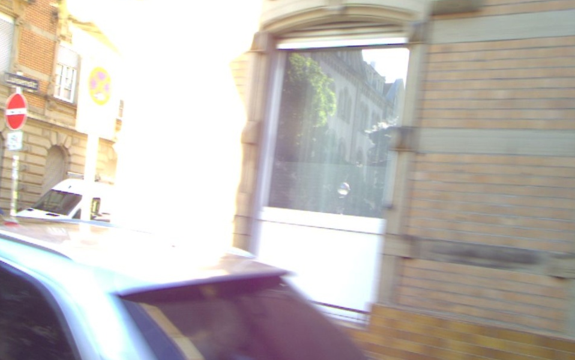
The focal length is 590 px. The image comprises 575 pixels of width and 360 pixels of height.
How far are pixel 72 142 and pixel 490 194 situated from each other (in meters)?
20.8

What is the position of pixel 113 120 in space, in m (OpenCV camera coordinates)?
(-1.94, -0.63, 6.55)

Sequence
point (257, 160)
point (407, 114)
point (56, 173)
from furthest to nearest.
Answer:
point (56, 173) → point (257, 160) → point (407, 114)

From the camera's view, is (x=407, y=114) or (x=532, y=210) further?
(x=407, y=114)

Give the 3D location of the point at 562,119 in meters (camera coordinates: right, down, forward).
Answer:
(2.06, -0.42, 4.71)

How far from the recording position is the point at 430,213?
5058mm

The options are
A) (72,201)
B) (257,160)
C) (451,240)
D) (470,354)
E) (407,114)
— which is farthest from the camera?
(72,201)

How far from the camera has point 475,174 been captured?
492 centimetres

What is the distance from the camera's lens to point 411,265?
16.6 feet

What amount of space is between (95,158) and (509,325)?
21.7 m

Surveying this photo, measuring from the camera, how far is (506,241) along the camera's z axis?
4728mm

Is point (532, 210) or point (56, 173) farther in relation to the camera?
point (56, 173)

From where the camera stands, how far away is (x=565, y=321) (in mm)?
4454

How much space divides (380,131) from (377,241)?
112 centimetres

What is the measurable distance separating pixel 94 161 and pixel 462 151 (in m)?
21.3

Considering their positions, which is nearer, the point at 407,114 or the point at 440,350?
the point at 440,350

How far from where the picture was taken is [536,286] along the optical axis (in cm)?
460

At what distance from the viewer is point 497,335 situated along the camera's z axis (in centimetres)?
457

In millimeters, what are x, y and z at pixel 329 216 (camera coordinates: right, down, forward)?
(411, 358, 6035)

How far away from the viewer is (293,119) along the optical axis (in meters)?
6.47

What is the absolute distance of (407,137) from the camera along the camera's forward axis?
514 cm

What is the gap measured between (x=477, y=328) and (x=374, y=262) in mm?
1139

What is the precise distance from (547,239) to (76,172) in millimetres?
21308
